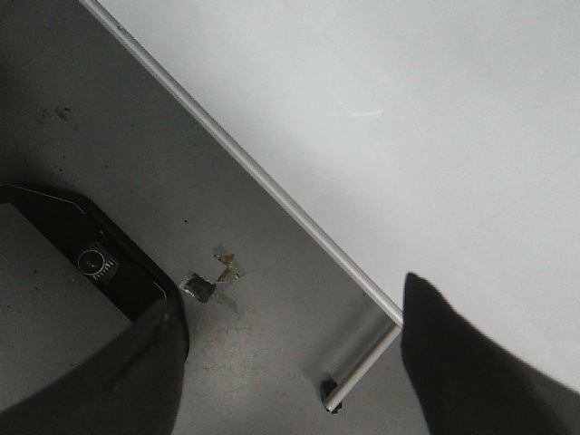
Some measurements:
camera proximity the surface at column 272, row 374 vs the whiteboard near column 408, row 109 ... The whiteboard near column 408, row 109
the surface at column 458, row 385 distance from viewpoint ... 0.084 metres
camera-nearest of the surface at column 179, row 32 and the surface at column 438, row 324 ... The surface at column 438, row 324
direct distance the whiteboard near column 408, row 109–the surface at column 272, row 374 ... 0.897 metres
extra camera distance the surface at column 189, row 56 compared to the surface at column 547, row 28 ... 0.158 metres
